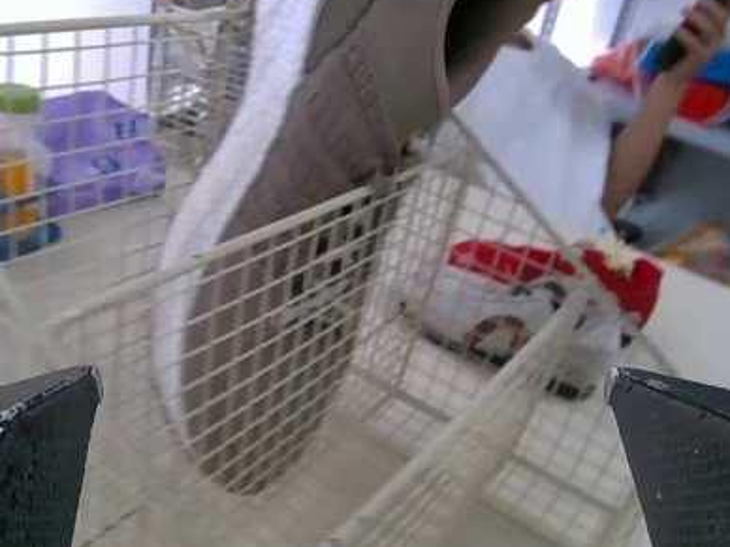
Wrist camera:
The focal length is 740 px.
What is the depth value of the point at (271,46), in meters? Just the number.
0.287
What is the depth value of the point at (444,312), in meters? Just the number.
0.530
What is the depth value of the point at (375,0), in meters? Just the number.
0.257
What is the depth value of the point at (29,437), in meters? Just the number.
0.073
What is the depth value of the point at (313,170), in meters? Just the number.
0.273
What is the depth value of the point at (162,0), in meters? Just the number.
0.636
